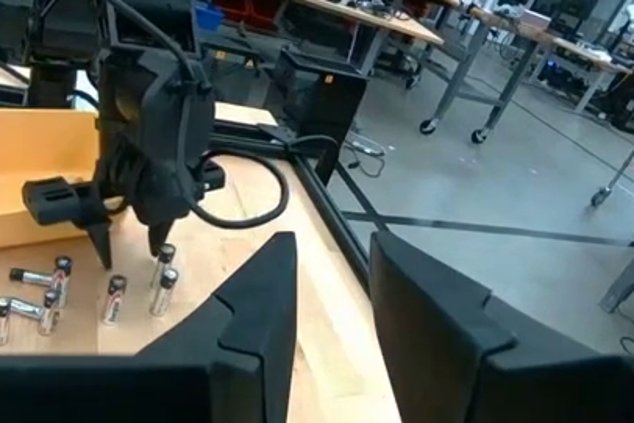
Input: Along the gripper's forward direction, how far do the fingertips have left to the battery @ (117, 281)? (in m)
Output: 0.256 meters
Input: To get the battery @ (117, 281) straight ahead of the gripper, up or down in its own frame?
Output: down
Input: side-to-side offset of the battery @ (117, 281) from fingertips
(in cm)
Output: 14.9 centimeters to the left
